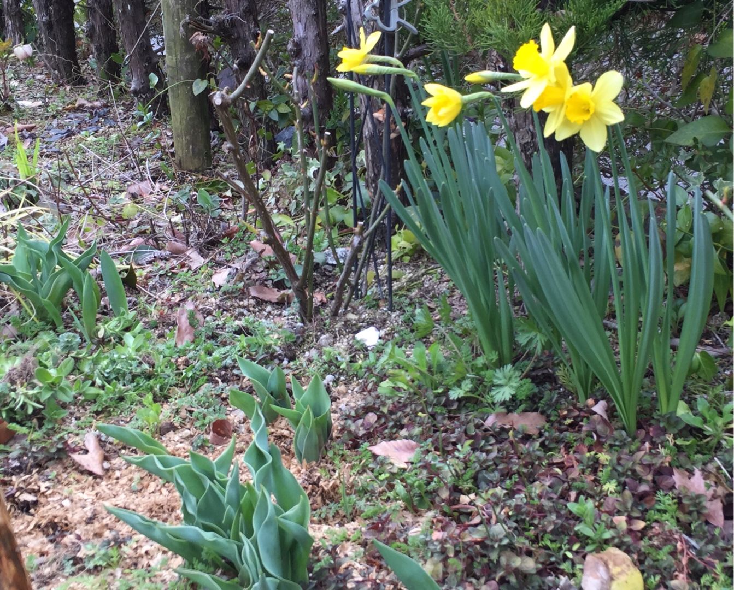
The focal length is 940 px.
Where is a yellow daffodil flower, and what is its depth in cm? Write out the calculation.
Position in the image: (539, 64)
Opposite edges: (520, 104), (571, 27)
Span in pixels = √((571 − 520)² + (104 − 27)²) = 92 px
Actual span ≈ 7.5 cm
Depth = focal length × actual span / span in pixels = 940 × 7.5 / 92 = 76.6 cm
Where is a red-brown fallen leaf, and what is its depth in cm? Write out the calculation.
Position in the image: (517, 420)
Opposite edges: (485, 420), (545, 423)
Span in pixels = √((545 − 485)² + (423 − 420)²) = 60 px
Actual span ≈ 6.3 cm
Depth = focal length × actual span / span in pixels = 940 × 6.3 / 60 = 98.7 cm
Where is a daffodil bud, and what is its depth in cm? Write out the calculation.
Position in the image: (358, 88)
Opposite edges: (326, 78), (391, 99)
Span in pixels = √((391 − 326)² + (99 − 78)²) = 68 px
Actual span ≈ 6.7 cm
Depth = focal length × actual span / span in pixels = 940 × 6.7 / 68 = 92.6 cm
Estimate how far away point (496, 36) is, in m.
1.039
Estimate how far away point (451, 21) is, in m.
1.114
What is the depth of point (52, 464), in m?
1.040
